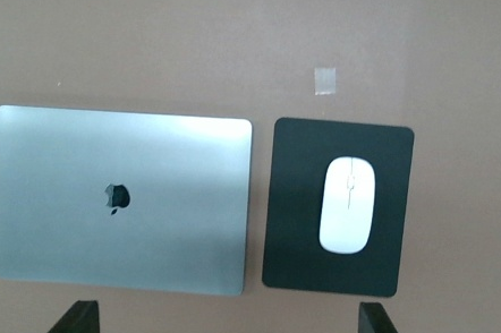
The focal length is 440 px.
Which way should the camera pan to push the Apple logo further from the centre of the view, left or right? right
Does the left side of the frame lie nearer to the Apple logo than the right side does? yes
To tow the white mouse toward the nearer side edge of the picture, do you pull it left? no
